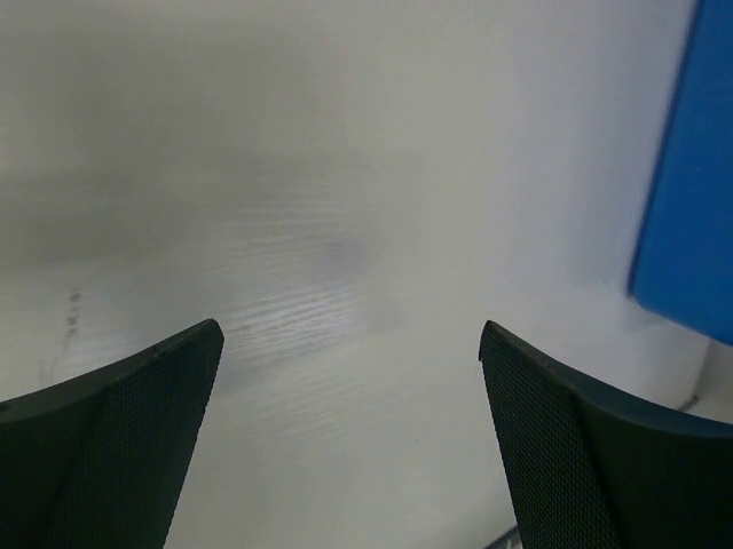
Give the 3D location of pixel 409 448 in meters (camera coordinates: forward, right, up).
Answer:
(0.307, 0.029, -0.116)

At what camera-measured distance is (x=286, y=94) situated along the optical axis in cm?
18.7

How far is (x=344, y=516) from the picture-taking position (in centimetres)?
28.7

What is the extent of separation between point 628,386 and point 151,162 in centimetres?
54.7

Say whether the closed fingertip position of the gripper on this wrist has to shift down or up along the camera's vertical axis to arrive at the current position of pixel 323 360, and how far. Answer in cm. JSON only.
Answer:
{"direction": "down", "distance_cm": 2.7}

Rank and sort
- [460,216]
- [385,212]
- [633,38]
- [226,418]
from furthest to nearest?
[633,38] → [460,216] → [385,212] → [226,418]

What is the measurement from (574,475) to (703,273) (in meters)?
0.381

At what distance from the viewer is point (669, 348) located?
1.854 ft

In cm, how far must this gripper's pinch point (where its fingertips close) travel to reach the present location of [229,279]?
7.3

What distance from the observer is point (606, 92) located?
32.3 cm

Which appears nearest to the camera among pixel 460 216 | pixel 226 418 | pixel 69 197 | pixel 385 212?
pixel 69 197

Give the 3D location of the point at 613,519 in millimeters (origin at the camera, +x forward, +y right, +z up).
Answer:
(70, 39, -38)

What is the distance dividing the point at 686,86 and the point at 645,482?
42.9 cm

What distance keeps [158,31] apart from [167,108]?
2.5cm

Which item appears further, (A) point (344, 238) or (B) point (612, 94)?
(B) point (612, 94)

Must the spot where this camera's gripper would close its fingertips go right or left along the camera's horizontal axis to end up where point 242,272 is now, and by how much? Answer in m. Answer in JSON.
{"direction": "left", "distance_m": 0.049}

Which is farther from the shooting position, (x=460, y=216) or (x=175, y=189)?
(x=460, y=216)

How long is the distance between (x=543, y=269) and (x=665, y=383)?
39.9cm

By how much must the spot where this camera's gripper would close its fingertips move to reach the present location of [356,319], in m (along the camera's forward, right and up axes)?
(0.096, 0.001, -0.006)

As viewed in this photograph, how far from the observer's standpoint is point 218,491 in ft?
0.735

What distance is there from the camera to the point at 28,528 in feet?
0.224

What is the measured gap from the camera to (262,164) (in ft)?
0.623

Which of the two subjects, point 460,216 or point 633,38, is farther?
point 633,38

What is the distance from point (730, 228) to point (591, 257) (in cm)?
10.2

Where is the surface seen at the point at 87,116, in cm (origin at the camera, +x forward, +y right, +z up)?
(15.0, -9.4, 5.5)

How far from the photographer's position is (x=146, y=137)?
161mm

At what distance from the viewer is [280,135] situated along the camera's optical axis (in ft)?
0.626
